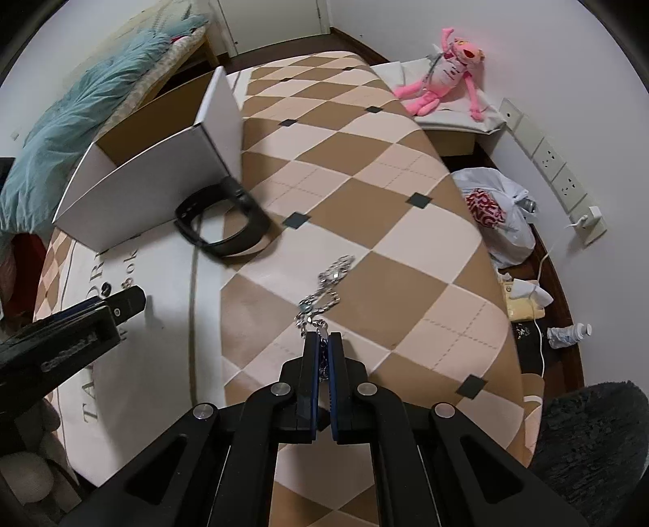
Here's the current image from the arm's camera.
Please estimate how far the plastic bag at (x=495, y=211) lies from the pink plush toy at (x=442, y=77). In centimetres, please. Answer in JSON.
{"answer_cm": 45.5}

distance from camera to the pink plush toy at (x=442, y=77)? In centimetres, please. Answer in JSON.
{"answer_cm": 50.2}

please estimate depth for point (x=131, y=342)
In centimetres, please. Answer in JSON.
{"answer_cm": 14.4}

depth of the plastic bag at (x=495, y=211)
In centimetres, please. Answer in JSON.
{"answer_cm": 43.5}

